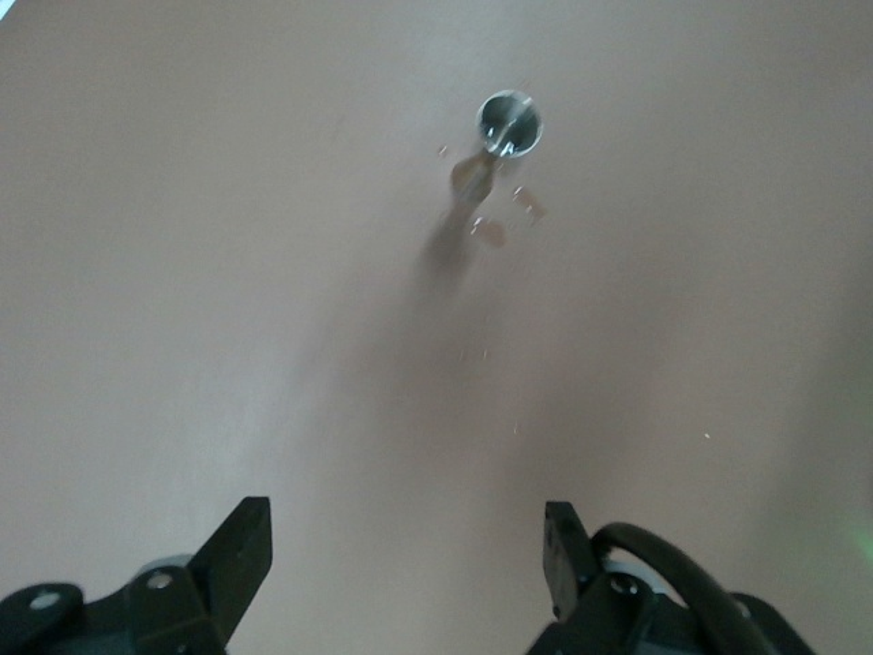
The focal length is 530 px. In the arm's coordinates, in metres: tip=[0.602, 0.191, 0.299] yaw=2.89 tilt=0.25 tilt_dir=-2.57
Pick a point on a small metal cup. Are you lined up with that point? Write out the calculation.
Small metal cup: at (510, 123)
Where the gripper would land: (371, 436)
Gap right in the image: about 0.099 m
Gap up in the image: about 0.236 m
Image right, in the arm's axes = (cos(yaw), sin(yaw)) = (cos(2.89), sin(2.89)) = (-0.969, 0.249)
Image up, in the arm's axes = (-sin(yaw), cos(yaw)) = (-0.249, -0.969)
Move = gap right * image right + gap up * image up = 0.099 * (-0.969, 0.249) + 0.236 * (-0.249, -0.969) = (-0.155, -0.204) m
New position = tip + move = (0.602, 0.191) + (-0.155, -0.204) = (0.447, -0.013) m
Length of the move = sqrt((-0.155)^2 + (-0.204)^2) = 0.256 m
Lined up (within 0.02 m)? 0.256 >= 0.02, so no
